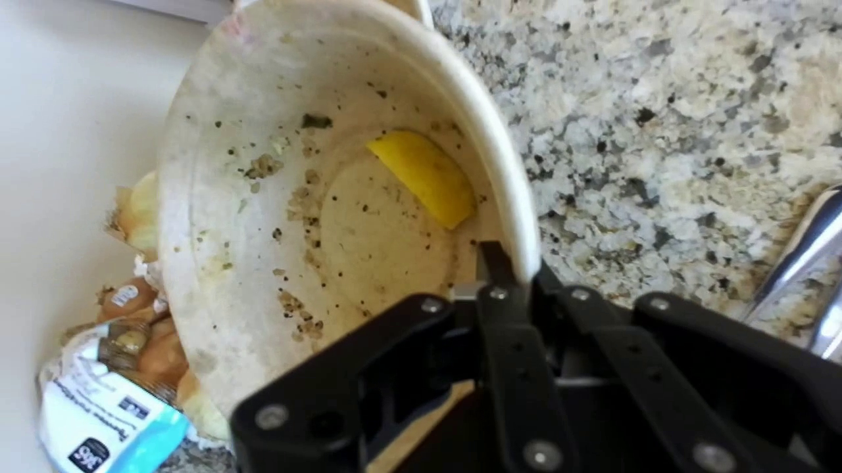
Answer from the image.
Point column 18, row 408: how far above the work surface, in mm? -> about 152 millimeters
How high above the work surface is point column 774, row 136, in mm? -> about 0 millimeters
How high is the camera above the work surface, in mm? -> about 304 millimeters
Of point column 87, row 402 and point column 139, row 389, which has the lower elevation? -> point column 139, row 389
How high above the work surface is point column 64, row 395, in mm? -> about 142 millimeters
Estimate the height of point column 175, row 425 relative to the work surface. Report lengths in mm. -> about 80 millimeters
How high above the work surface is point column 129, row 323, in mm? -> about 80 millimeters
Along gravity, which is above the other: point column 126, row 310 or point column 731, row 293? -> point column 126, row 310
